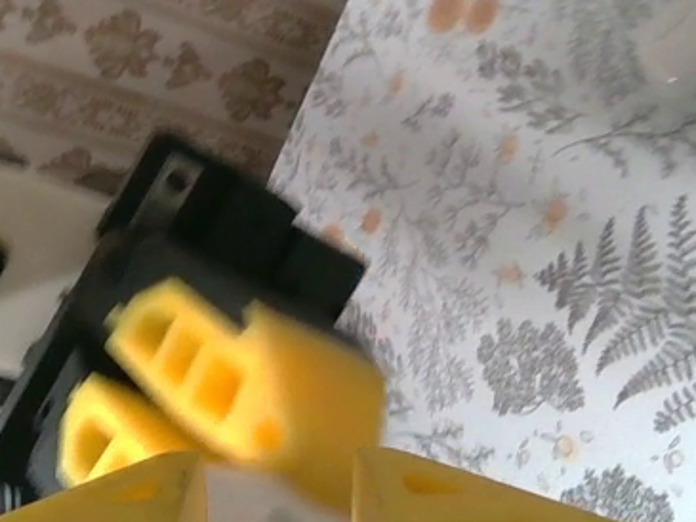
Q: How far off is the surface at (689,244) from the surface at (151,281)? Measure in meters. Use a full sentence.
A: The direct distance between the surface at (151,281) and the surface at (689,244) works out to 0.275 m.
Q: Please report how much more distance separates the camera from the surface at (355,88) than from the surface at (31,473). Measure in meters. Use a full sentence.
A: The extra depth of the surface at (355,88) over the surface at (31,473) is 0.448 m.
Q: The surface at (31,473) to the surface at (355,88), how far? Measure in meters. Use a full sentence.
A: The direct distance between the surface at (31,473) and the surface at (355,88) works out to 0.491 m.
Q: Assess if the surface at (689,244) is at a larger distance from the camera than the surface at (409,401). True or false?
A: false
